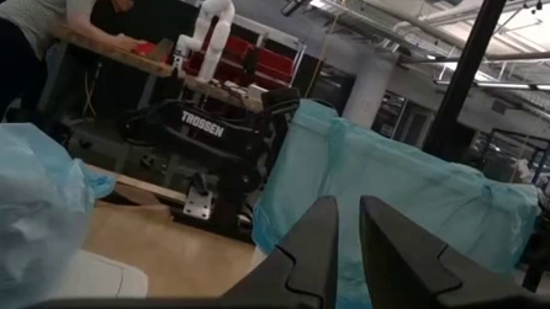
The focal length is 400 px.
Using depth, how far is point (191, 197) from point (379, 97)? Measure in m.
4.91 m

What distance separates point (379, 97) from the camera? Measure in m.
5.42 m

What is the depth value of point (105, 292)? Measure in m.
0.43 m

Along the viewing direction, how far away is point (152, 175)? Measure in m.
3.24 m

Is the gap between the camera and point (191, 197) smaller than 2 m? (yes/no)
yes

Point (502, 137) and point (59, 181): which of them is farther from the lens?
point (502, 137)

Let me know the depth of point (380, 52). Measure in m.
5.37 m

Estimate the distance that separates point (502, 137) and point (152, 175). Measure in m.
4.34 m

